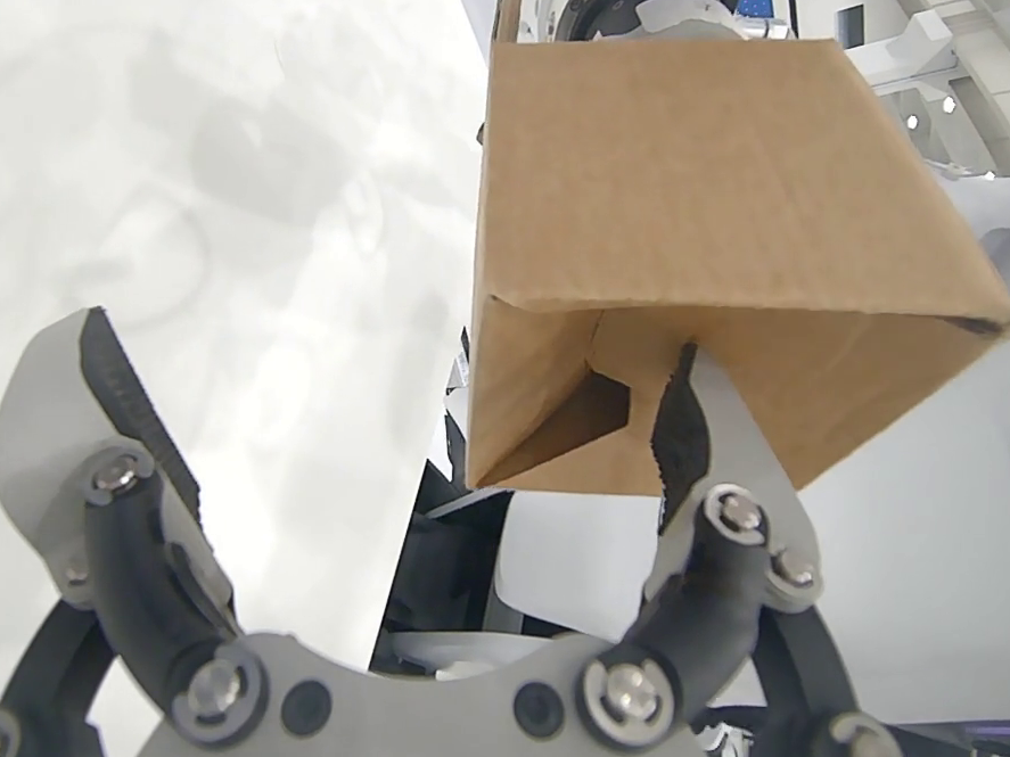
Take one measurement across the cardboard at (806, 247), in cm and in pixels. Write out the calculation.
Actual size ≈ 8.1 cm
Edges: (478, 226), (988, 260)
Size in pixels = sqrt((988 - 478)^2 + (260 - 226)^2) = 511 px
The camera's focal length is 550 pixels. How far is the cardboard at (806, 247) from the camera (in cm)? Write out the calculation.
Depth = focal length * actual size / size in pixels = 550 * 8.1 / 511 = 8.7 cm
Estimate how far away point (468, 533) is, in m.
0.814
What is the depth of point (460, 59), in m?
0.607
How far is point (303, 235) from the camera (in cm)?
35.7
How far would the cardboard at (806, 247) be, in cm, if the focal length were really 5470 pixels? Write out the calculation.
Depth = focal length * actual size / size in pixels = 5470 * 8.1 / 511 = 86.7 cm
